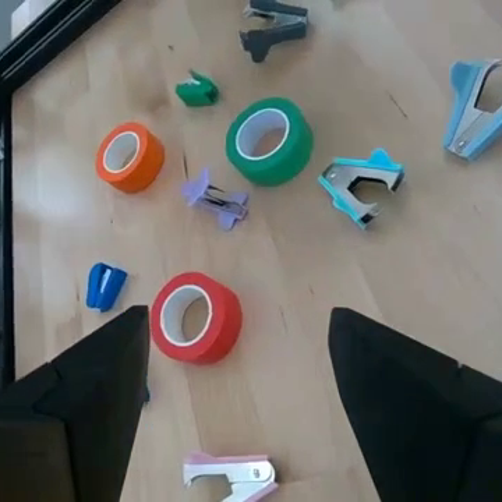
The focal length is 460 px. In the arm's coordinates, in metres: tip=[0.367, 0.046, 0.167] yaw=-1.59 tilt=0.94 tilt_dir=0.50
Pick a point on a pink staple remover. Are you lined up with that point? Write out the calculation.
Pink staple remover: at (248, 472)
Going straight down, the gripper lands at: (406, 394)
Offset right in the picture ≈ -0.091 m
Offset up in the picture ≈ -0.041 m
Picture right, in the arm's axes = (cos(yaw), sin(yaw)) = (cos(-1.59), sin(-1.59)) = (-0.019, -1.000)
Picture up, in the arm's axes = (-sin(yaw), cos(yaw)) = (1.000, -0.019)
Move = offset right × picture right + offset up × picture up = -0.091 × (-0.019, -1.000) + (-0.041) × (1.000, -0.019) = (-0.039, 0.092) m
New position = tip + move = (0.367, 0.046) + (-0.039, 0.092) = (0.328, 0.138) m
Length of the move = √((-0.039)² + 0.092²) = 0.100 m
Lined up (within 0.02 m)? 0.100 ≥ 0.02, so no
